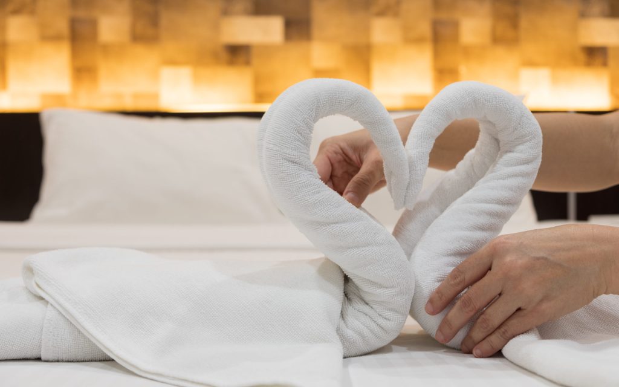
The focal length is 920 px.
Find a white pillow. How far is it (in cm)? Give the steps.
Pixel: (151, 170)
Edge pixels: (43, 164), (260, 176)
Span in pixels = √((260 − 43)² + (176 − 164)²) = 217 px
True span ≈ 46.0 cm
Distance from the camera = focal length × true span ÷ span in pixels = 920 × 46.0 ÷ 217 = 195.0 cm
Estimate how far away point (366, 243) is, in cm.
90.3
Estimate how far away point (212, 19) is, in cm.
251.2
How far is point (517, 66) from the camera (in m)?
2.57
